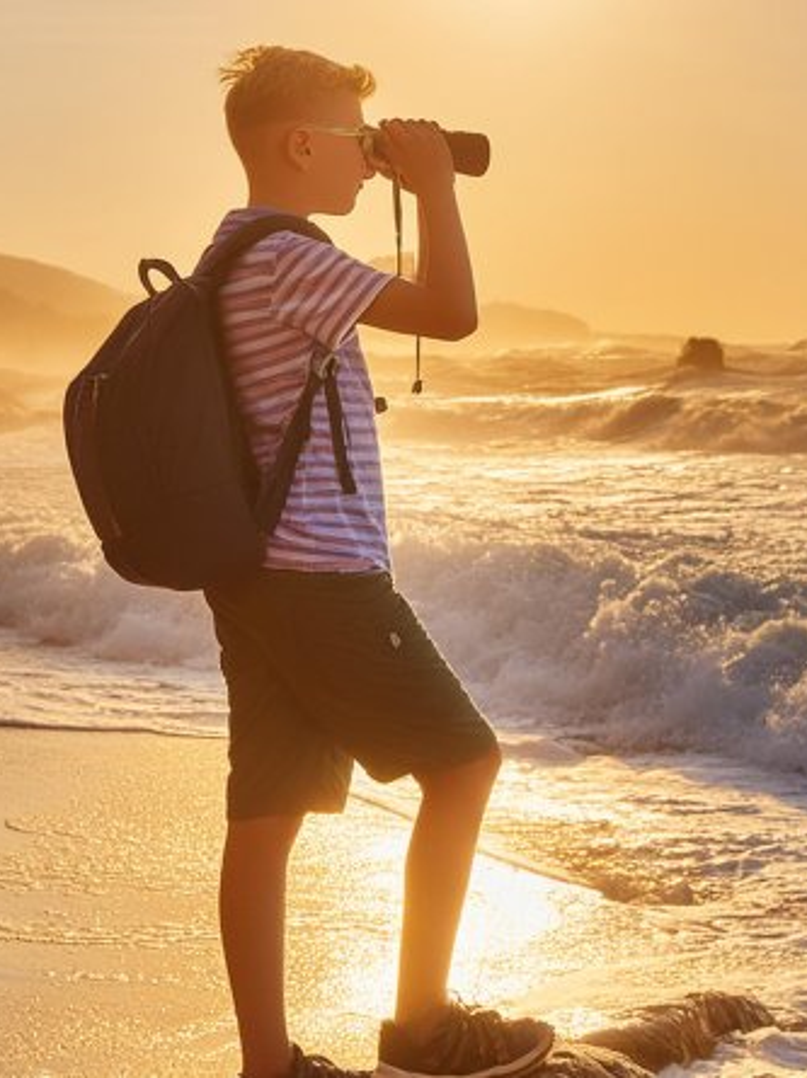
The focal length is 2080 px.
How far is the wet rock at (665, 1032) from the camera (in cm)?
423.4
